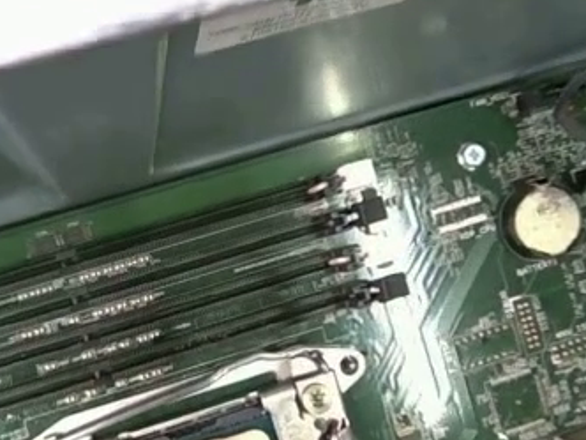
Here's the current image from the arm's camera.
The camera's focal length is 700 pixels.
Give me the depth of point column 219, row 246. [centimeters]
19.1 cm

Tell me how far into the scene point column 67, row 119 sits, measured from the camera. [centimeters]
10.5 cm

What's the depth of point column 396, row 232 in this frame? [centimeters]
20.4 cm

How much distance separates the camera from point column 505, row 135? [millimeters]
215 mm

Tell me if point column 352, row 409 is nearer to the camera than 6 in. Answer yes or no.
no

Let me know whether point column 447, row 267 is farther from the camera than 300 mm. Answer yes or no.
no

